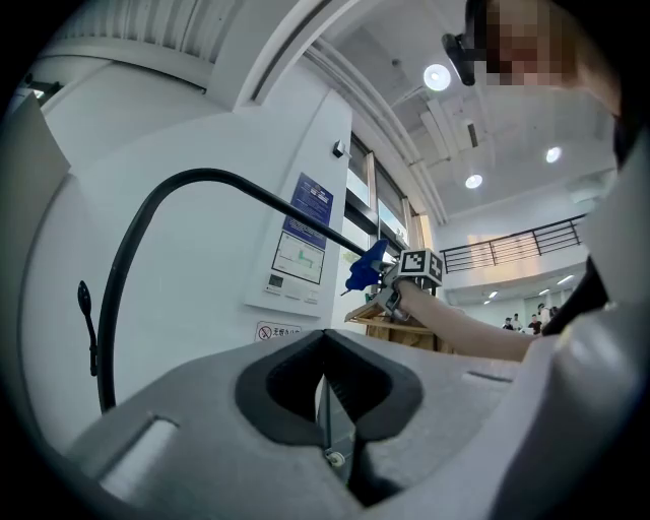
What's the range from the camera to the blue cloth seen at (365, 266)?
About 18.0 in.
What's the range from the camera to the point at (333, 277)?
About 37.5 in.
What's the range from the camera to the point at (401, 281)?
About 12.4 in.
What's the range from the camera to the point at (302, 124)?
About 42.2 in.
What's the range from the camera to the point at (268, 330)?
About 26.1 in.
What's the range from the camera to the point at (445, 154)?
About 118.8 in.
